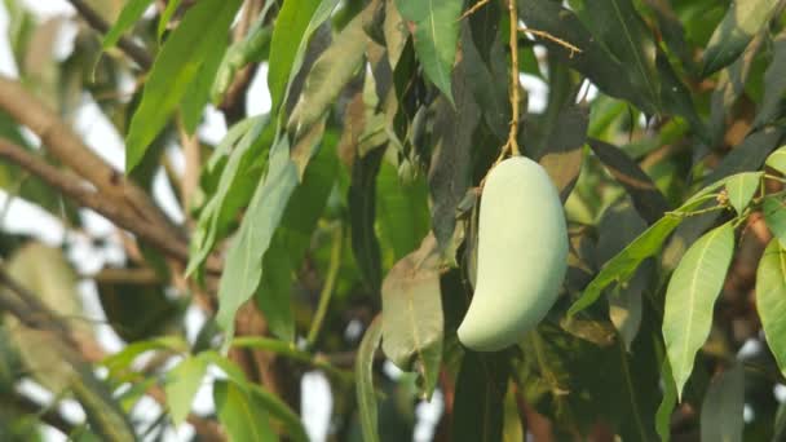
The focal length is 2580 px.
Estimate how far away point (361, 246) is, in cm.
226.0
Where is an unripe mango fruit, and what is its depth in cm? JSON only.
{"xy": [515, 255], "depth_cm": 166.0}
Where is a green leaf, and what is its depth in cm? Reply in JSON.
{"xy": [255, 235], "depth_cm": 209.8}
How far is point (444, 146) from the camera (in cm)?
196.9
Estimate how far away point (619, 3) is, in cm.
196.6
